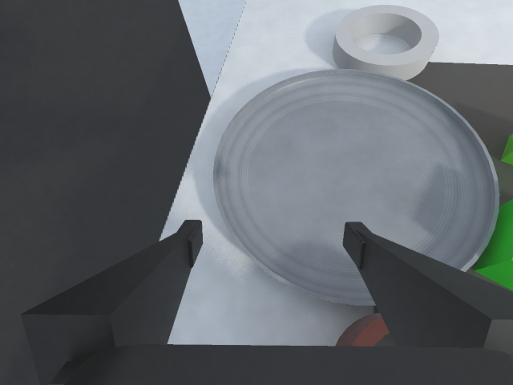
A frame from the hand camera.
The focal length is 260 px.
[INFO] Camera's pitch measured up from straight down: 28°
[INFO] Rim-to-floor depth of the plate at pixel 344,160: 1.6cm
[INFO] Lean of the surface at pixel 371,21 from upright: 0°
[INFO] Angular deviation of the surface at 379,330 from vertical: 90°
